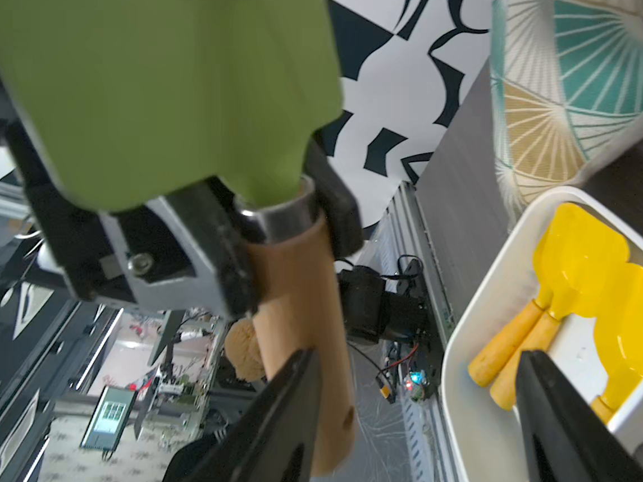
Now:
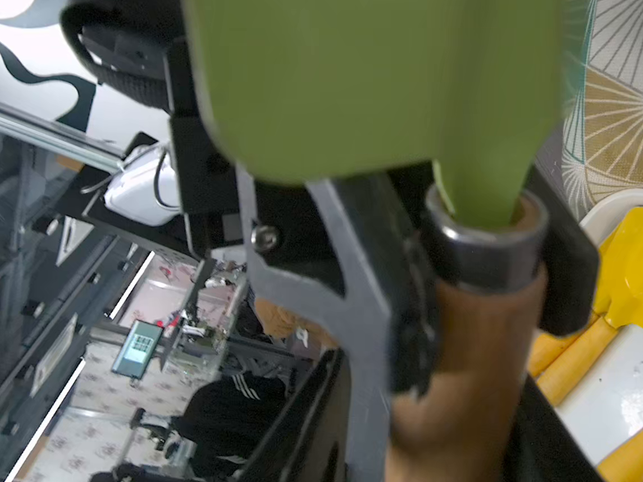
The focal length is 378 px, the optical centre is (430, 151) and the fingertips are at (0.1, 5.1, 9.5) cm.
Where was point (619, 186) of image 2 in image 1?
[545, 186]
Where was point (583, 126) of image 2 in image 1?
[507, 134]
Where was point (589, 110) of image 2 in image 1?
[510, 120]
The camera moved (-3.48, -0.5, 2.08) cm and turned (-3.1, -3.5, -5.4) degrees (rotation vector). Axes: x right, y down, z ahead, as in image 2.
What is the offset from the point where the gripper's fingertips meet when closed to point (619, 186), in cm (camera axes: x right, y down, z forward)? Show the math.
Same point in image 1: (545, 186)
Lens distortion: small
Without the rotation = (545, 186) rotated by (3.1, 3.5, 5.4) degrees = (567, 178)
Disparity in x = 567 - 619 = -52 px
Pixels from centre = 567 - 430 = 137 px
Depth = (focal length × move right - pixels from centre × move ahead) / disparity = (378 × (-3.48) - 137 × 2.08) / (-52) = (-1315.44 - 284.96) / (-52) = -1600.4 / (-52) = 30.8 cm
Right of the camera ≈ 15.5 cm
Down from the camera ≈ 2.7 cm
Offset = (right, down, depth) - fingertips = (15.5, 2.7, 30.8) - (0.1, 5.1, 9.5) = (15.4, -2.4, 21.3) cm
Between the fingers? no
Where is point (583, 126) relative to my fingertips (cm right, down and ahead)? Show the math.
Same point in image 1: (507, 134)
Lens distortion: small
Without the rotation = (507, 134) rotated by (3.1, 3.5, 5.4) degrees = (534, 122)
Disparity in x = 534 - 583 = -49 px
Pixels from centre = 534 - 430 = 104 px
Depth = (focal length × move right - pixels from centre × move ahead) / disparity = (378 × (-3.48) - 104 × 2.08) / (-49) = (-1315.44 - 216.32) / (-49) = -1531.76 / (-49) = 31.3 cm
Right of the camera ≈ 12.8 cm
Down from the camera ≈ -1.9 cm
Offset = (right, down, depth) - fingertips = (12.8, -1.9, 31.3) - (0.1, 5.1, 9.5) = (12.7, -7.0, 21.8) cm
Between the fingers? no
